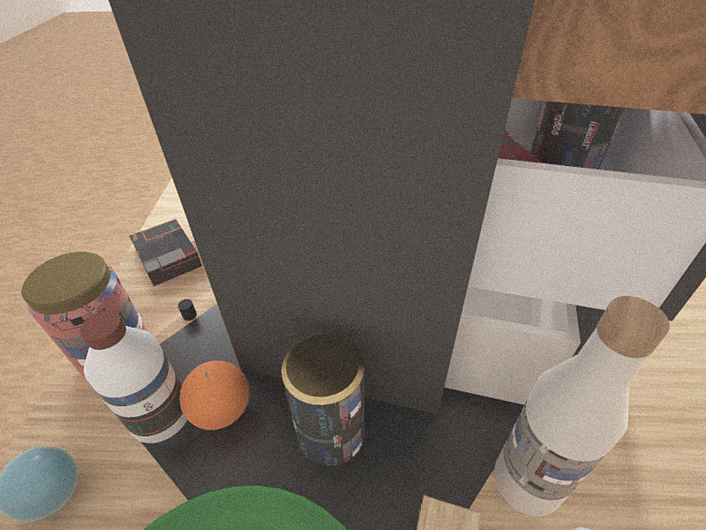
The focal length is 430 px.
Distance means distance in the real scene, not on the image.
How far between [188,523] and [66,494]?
0.11 meters

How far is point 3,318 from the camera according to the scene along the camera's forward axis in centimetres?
143.8

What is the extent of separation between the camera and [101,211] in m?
1.86

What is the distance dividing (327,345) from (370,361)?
68 millimetres

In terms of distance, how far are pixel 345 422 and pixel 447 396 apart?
0.484 ft

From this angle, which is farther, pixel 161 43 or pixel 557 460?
pixel 557 460

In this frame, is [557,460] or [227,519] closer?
[557,460]

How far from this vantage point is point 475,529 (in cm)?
32.8

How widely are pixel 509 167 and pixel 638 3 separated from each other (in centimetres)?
9.7

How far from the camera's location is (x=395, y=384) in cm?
42.4

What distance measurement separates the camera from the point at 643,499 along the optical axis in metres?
0.38

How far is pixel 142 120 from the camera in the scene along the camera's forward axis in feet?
8.15

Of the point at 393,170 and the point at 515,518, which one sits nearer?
the point at 393,170

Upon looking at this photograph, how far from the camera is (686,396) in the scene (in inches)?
17.77

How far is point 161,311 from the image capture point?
551 mm

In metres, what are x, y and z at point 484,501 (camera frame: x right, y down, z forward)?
(0.116, 0.208, 0.383)

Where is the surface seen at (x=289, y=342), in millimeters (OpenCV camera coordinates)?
(-62, 75, 423)
